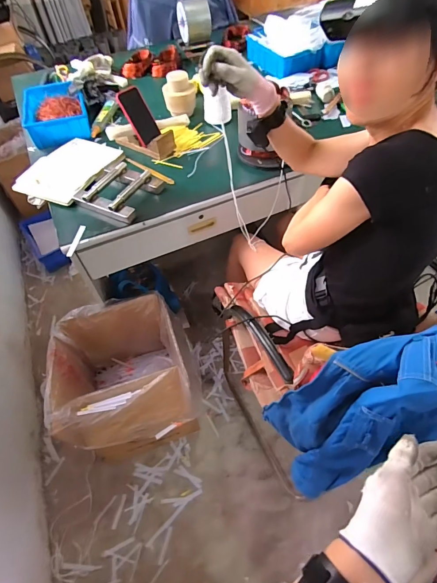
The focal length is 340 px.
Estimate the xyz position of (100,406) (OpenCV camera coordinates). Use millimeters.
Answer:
(-368, 358, 1048)

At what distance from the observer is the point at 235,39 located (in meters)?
1.77

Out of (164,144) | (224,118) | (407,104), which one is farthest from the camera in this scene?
(224,118)

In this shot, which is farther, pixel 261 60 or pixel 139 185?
pixel 261 60

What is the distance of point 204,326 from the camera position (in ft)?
5.62

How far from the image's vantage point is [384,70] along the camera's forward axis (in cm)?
54.6

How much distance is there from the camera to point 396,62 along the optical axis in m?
0.54

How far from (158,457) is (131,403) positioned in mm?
421

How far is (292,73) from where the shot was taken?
1474mm

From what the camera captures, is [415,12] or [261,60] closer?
[415,12]

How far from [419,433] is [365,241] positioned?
1.198 feet

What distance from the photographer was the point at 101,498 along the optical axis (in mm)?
1301

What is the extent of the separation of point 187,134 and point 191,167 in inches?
7.00

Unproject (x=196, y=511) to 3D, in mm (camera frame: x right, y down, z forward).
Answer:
(-81, 822, 1234)

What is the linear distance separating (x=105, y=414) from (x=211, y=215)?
2.335 ft

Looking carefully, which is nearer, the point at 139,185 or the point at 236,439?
the point at 139,185

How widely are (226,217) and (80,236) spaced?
0.46 meters

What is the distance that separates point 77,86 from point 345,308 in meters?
1.27

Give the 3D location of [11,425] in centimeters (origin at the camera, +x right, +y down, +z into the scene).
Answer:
(-77.2, 50.4, 125.7)

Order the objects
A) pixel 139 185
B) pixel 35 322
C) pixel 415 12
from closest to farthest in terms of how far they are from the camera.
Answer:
1. pixel 415 12
2. pixel 139 185
3. pixel 35 322

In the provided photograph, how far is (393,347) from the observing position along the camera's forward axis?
531mm

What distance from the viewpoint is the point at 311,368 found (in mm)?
604

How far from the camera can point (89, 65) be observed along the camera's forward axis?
5.059 ft
